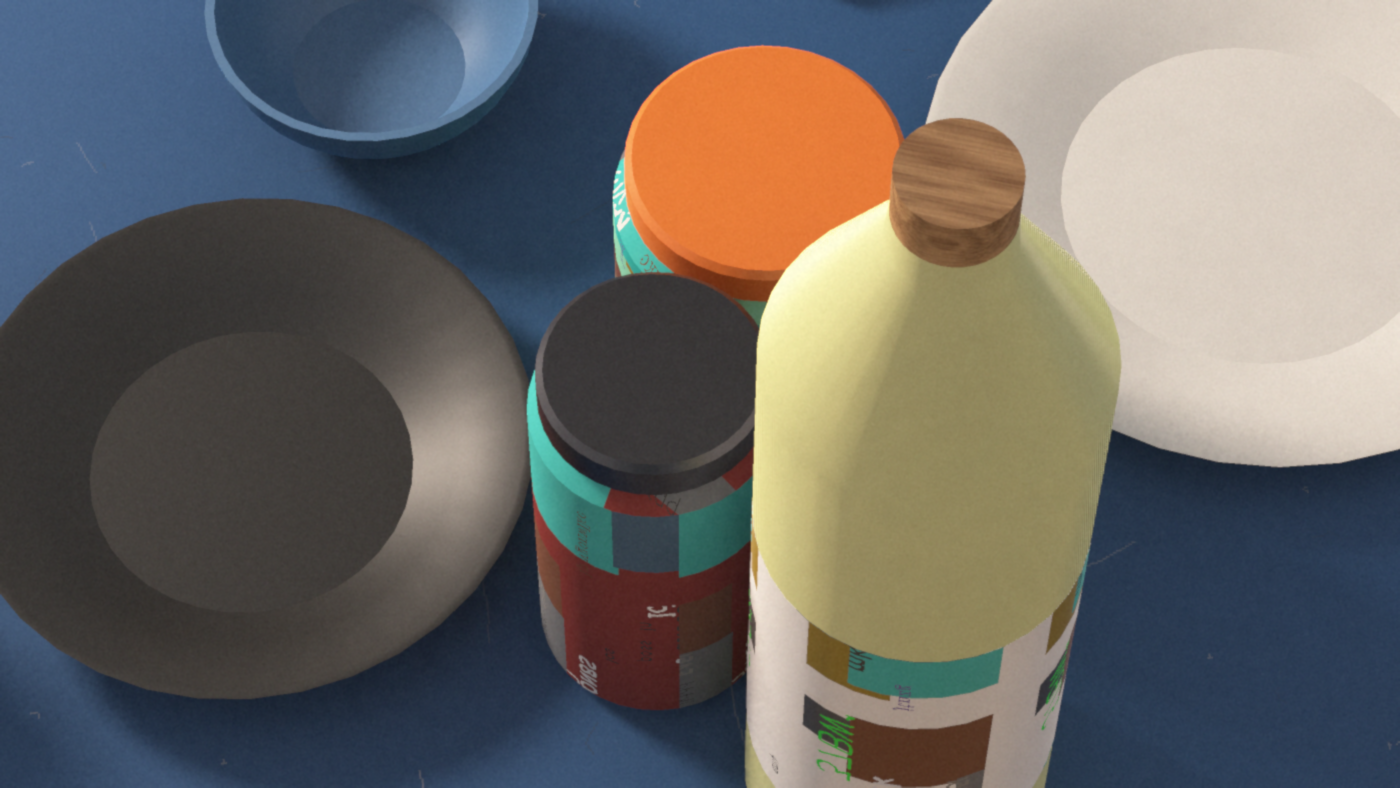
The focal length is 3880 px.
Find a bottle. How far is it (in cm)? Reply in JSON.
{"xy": [924, 483], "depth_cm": 91.0}
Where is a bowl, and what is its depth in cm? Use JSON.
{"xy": [370, 67], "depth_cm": 125.9}
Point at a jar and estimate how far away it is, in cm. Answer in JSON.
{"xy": [646, 488], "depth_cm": 103.1}
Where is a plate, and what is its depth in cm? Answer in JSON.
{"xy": [254, 448], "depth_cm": 118.6}
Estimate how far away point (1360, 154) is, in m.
1.24
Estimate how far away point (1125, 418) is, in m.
1.18
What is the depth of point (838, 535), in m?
0.94
